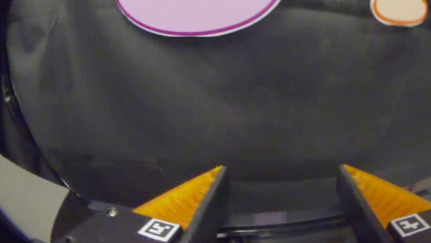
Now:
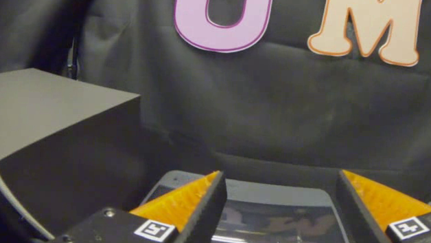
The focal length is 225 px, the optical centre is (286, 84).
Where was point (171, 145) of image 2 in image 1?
[173, 140]
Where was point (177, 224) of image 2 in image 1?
on the gripper
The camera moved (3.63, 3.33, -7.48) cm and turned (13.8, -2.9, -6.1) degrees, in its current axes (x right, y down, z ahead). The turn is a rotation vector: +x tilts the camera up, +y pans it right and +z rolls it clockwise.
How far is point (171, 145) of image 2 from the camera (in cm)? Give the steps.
Same point in image 1: (173, 140)
Lens distortion: too large to triangulate
Estimated depth ≈ 41.3 cm
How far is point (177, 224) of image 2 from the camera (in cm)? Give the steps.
Same point in image 1: it moves with the camera, so can't triangulate
Estimated depth ≈ 7.6 cm
